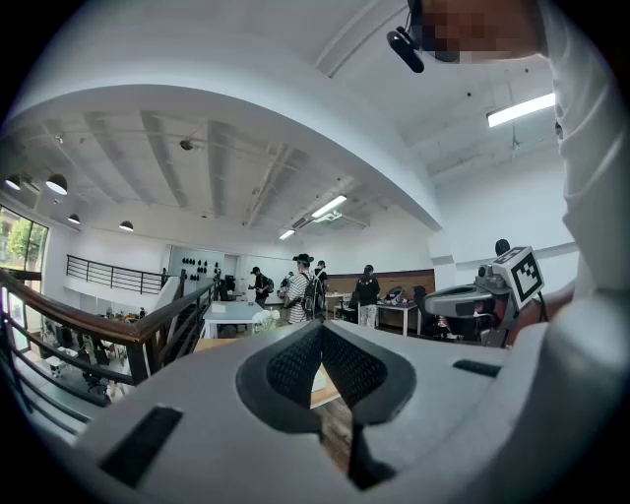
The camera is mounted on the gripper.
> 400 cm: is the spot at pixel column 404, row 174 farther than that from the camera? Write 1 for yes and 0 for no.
0
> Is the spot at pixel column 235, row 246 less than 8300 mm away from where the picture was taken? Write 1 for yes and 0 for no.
1
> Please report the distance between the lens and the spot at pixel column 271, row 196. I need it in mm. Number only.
3986
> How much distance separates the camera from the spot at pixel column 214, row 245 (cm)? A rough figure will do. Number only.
528
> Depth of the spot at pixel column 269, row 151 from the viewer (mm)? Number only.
2338
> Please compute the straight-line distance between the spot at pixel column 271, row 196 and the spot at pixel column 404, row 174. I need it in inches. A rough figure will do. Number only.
136
